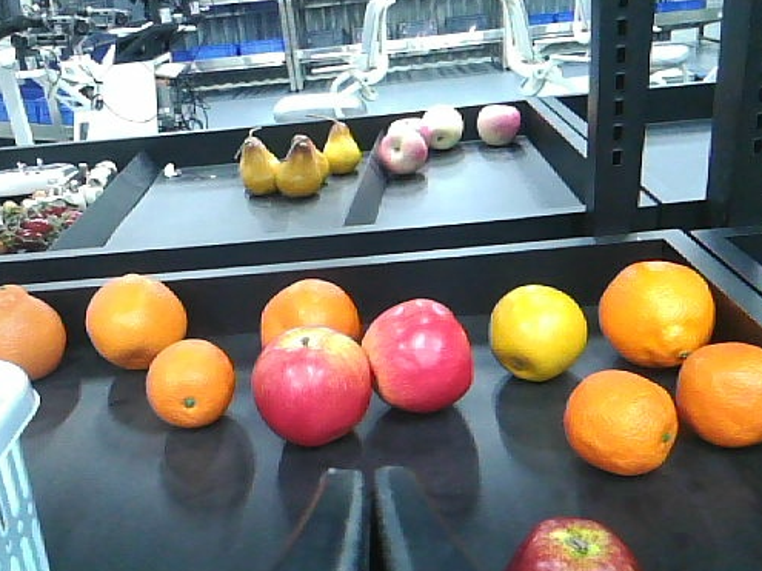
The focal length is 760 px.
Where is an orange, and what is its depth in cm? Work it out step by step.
Position in the image: (659, 305)
Edge pixels: (657, 260), (657, 367)
Span in pixels = 367 - 260 = 107 px
True span ≈ 9.1 cm
Depth = focal length · true span / span in pixels = 760 · 9.1 / 107 = 64.6 cm
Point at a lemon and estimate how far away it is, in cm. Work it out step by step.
Position in the image: (539, 328)
Edge pixels: (490, 333), (587, 333)
Span in pixels = 587 - 490 = 97 px
True span ≈ 8.0 cm
Depth = focal length · true span / span in pixels = 760 · 8.0 / 97 = 62.7 cm
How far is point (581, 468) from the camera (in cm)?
55.3
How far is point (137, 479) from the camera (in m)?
0.596
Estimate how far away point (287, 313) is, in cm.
68.3
